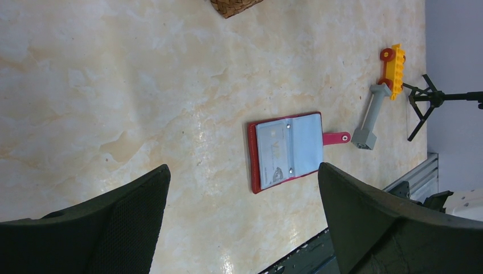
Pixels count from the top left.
[request] how far forward along the gripper's pointing direction is the white credit card @ column 272, row 131 relative to the finger tips
Roughly is fine.
[reply] Approximately 0.16 m.
[request] Would you say the white credit card @ column 272, row 131 is left or right of the gripper?
[reply] Right.
